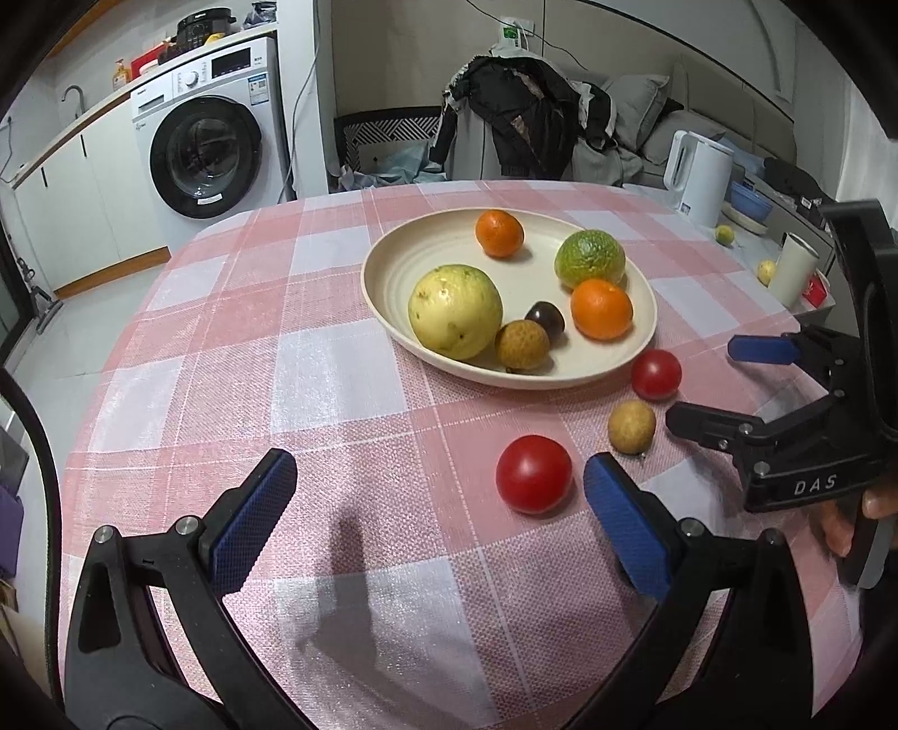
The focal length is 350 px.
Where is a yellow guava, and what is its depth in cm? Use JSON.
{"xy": [455, 312], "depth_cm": 18.4}
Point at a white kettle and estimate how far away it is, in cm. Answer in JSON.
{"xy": [696, 176], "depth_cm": 68.0}
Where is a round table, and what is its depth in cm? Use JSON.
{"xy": [224, 337], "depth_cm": 24.2}
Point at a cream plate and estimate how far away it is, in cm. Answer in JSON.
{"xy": [387, 263], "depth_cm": 27.9}
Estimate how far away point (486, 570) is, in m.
0.133
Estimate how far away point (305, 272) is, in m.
0.306
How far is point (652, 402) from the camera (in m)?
0.196
